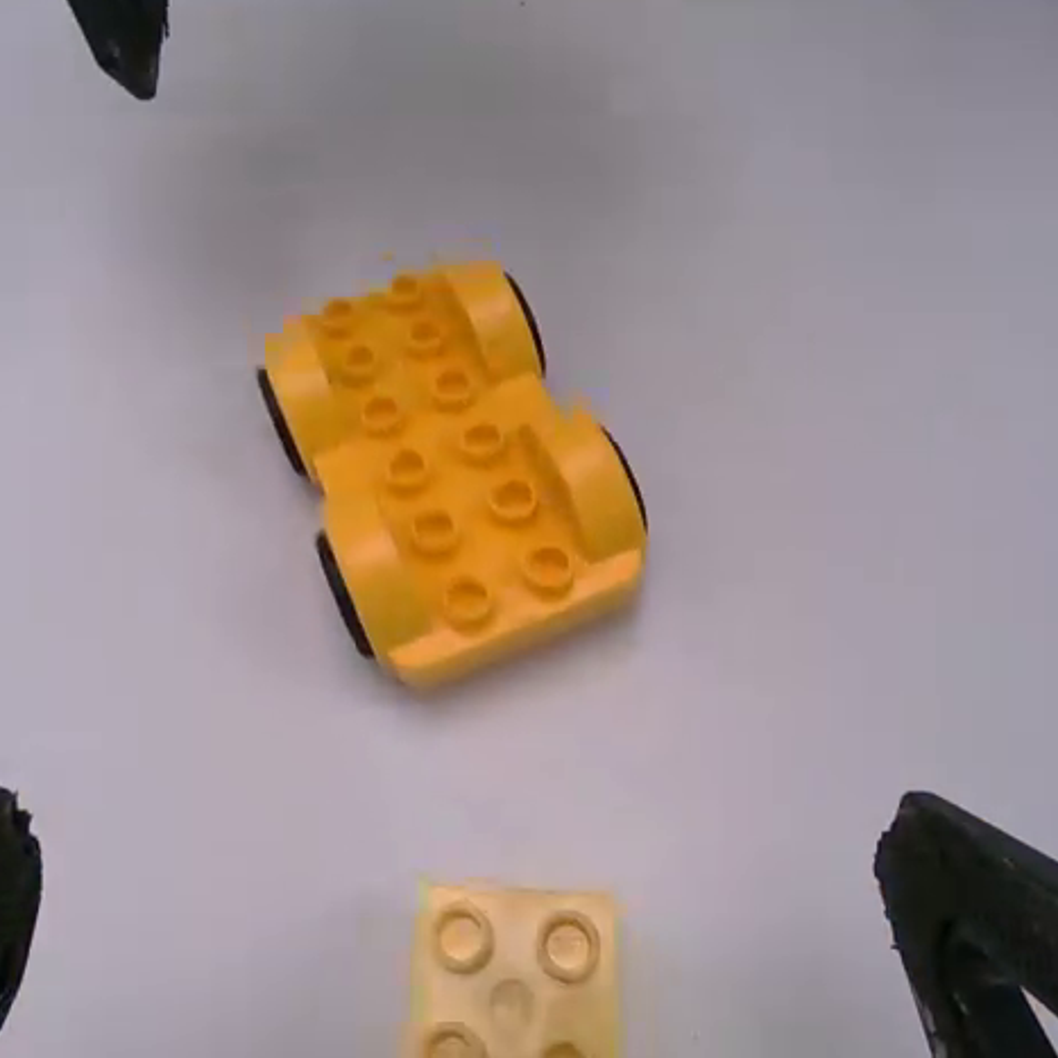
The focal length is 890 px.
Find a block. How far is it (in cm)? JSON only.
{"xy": [515, 968], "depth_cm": 13.5}
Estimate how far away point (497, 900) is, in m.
0.140
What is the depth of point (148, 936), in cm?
16.7
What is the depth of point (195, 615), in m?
0.201
